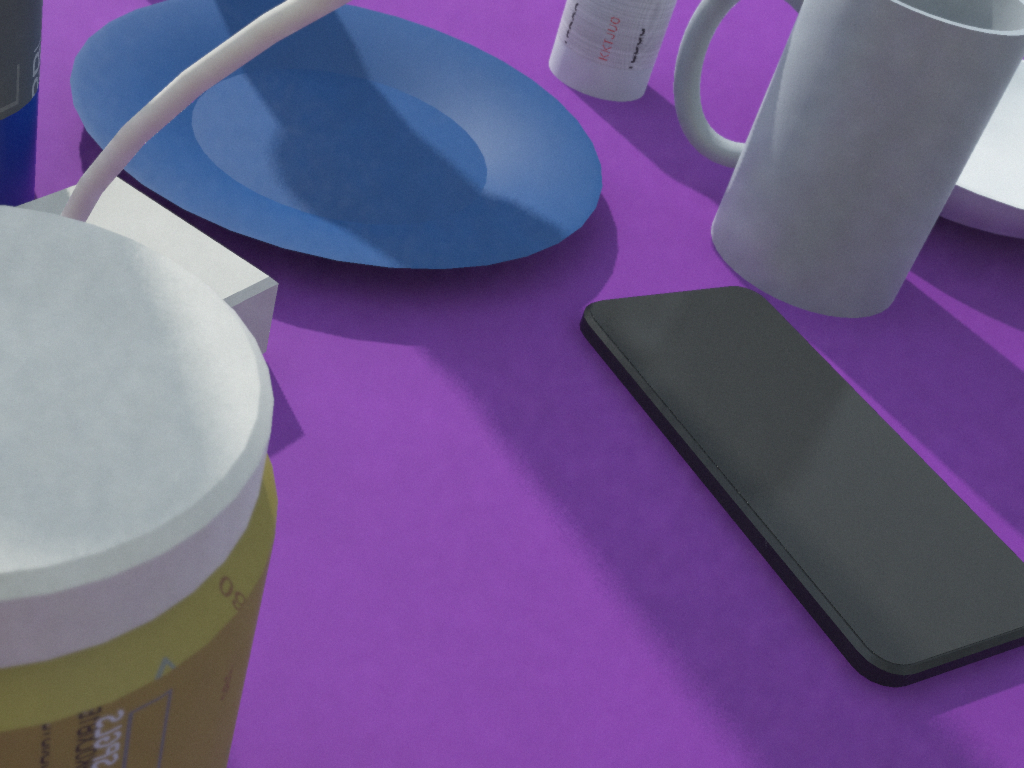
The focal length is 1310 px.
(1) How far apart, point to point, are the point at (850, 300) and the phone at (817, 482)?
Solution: 112mm
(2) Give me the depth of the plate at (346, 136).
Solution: 478mm
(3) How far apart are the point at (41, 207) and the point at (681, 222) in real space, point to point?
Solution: 242mm
